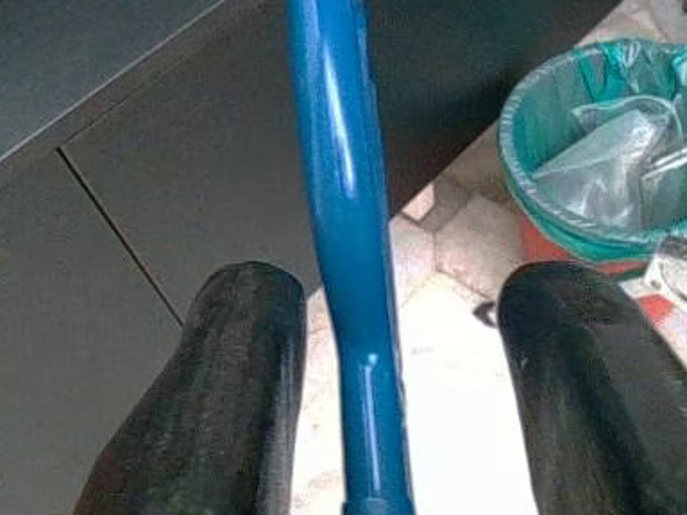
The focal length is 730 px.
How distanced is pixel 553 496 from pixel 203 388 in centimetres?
4.4

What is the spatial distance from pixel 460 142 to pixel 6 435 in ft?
1.638

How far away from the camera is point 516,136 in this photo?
0.735 metres

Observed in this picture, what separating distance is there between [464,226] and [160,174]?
1.815 ft

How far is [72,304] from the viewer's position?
1.630 ft

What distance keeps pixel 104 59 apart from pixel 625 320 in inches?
16.52

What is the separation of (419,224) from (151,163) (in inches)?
21.69

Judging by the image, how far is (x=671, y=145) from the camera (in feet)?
2.420

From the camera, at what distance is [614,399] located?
0.068m

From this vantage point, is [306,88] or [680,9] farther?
[680,9]

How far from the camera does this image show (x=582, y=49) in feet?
2.531

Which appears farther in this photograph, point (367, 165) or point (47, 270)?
point (47, 270)

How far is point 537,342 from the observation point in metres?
0.089

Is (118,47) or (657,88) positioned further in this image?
(657,88)

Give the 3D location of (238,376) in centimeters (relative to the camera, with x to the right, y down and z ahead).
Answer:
(-1.0, 1.2, 7.2)

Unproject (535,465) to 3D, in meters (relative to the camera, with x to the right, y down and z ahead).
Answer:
(0.025, 0.027, 0.096)

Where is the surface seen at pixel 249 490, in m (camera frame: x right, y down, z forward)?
(-0.008, 0.020, 0.062)

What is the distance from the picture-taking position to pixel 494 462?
0.820 metres

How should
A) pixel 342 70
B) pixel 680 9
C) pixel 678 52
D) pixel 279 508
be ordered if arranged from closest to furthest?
pixel 279 508 < pixel 342 70 < pixel 678 52 < pixel 680 9

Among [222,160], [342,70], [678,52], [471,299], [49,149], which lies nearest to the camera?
[342,70]

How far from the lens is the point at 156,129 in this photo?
1.539ft

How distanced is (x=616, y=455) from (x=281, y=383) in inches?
1.33

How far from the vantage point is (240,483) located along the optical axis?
6.2 centimetres
